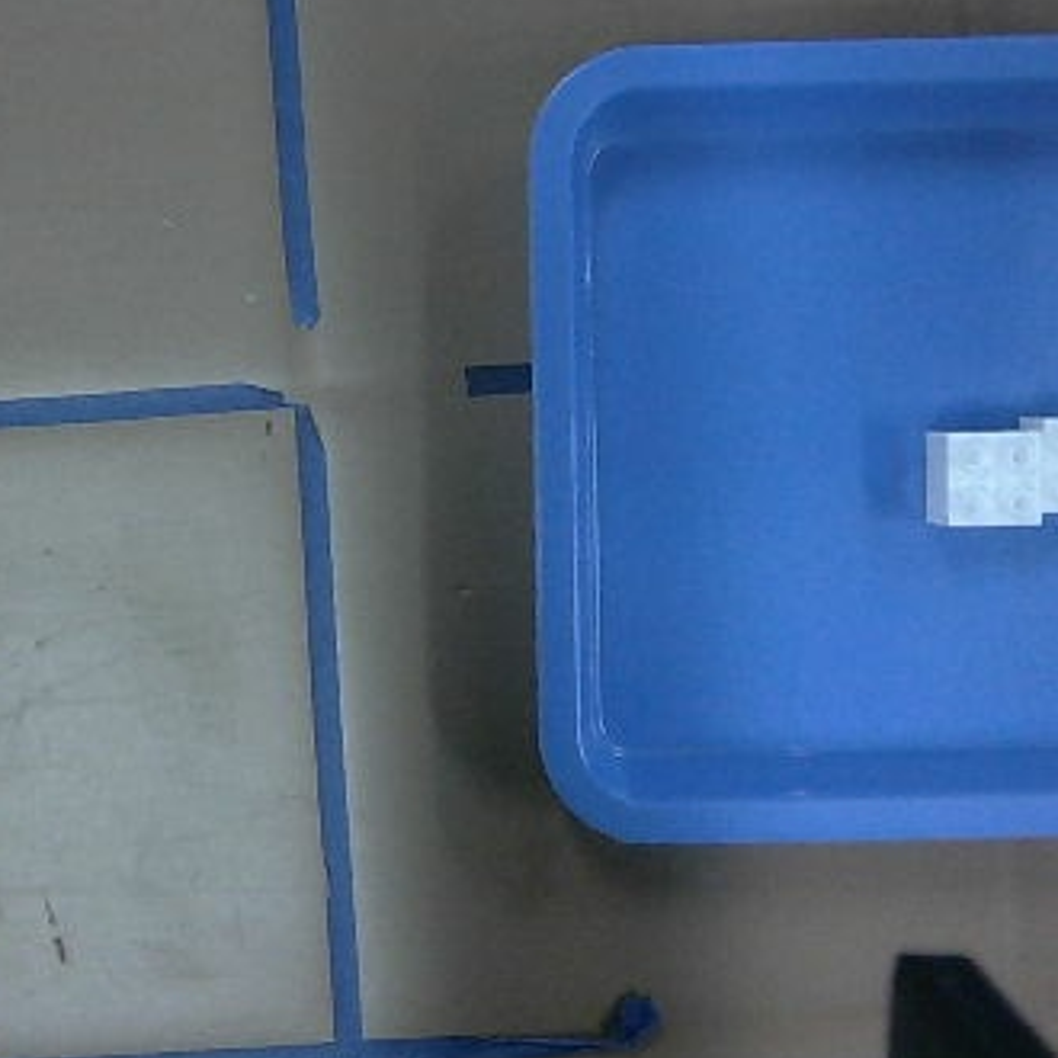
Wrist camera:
Does the width of the block at pixel x=982, y=469 exceed 19 mm?
Options: Yes | No
Answer: Yes
Quick one: depth of the block at pixel x=982, y=469?
Options: 346 mm | 503 mm | 732 mm | 238 mm
Answer: 503 mm
The blue tray at pixel x=812, y=258 is how far from the block at pixel x=982, y=469?
Options: 177 mm | 92 mm | 340 mm | 653 mm
Answer: 92 mm
